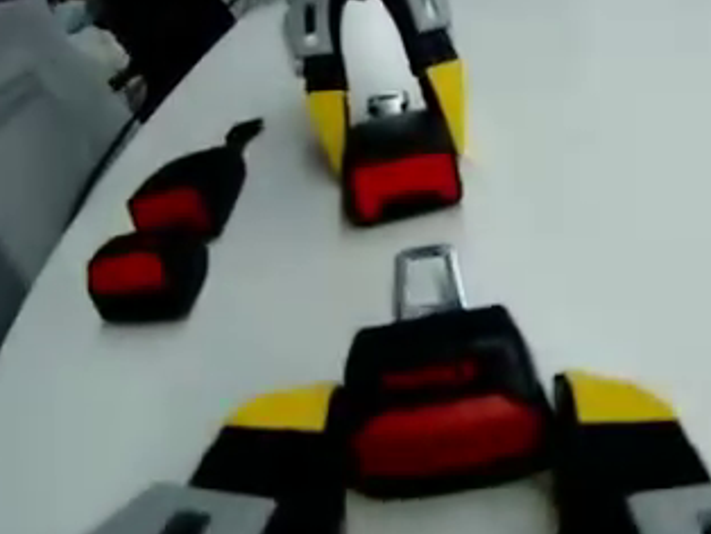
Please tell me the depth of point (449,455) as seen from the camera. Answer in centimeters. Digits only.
10.3
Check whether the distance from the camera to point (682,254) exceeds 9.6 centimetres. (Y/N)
Y
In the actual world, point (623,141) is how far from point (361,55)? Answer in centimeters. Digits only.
30.0
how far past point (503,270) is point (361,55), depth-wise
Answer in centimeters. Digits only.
26.7
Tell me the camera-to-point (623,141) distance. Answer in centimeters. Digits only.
21.6
